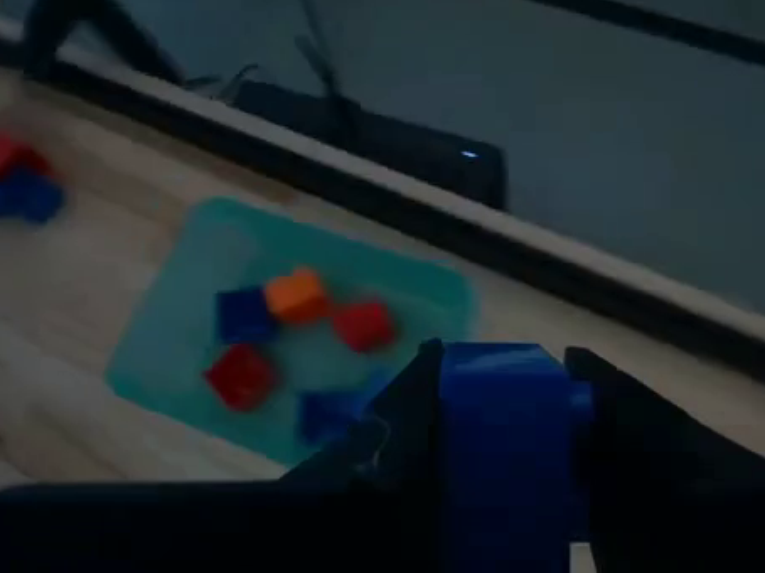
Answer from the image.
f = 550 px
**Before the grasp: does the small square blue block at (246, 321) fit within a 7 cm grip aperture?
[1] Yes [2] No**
1

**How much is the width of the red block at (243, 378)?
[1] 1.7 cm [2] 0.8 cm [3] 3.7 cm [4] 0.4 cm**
3

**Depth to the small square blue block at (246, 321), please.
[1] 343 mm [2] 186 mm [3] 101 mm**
1

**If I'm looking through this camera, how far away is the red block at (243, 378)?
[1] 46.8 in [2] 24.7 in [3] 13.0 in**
3

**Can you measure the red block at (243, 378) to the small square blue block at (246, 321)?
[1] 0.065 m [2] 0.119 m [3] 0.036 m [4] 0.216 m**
3

